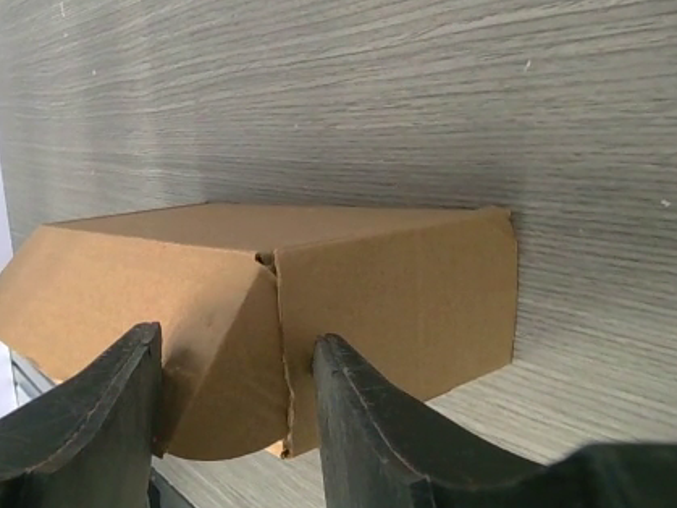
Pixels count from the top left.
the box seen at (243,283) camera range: 14 cm.
